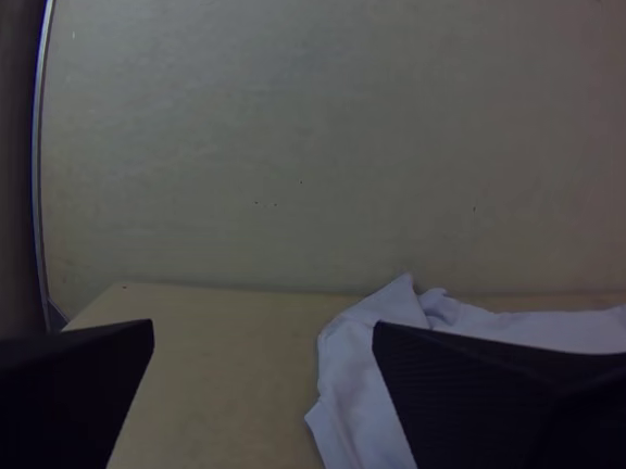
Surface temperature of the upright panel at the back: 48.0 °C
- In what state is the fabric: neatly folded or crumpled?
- Crumpled
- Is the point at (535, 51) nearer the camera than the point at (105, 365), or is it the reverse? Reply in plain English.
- The point at (105, 365), it seems.
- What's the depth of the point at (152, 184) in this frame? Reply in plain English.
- The point at (152, 184) sits about 21.2 inches away.
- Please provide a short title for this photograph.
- Tabletop View Between Gripper Fingers
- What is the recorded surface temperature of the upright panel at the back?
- The recorded surface temperature of the panel is 48.0 °C.
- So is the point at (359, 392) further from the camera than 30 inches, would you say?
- nope
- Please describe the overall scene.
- A dimly lit, pale work surface meets a plain upright panel at the back, which has a metallic edge on its left side. A crumpled piece of whitish cloth lies on the right side of the surface. Two dark gripper fingers extend into view from the lower left and lower right.
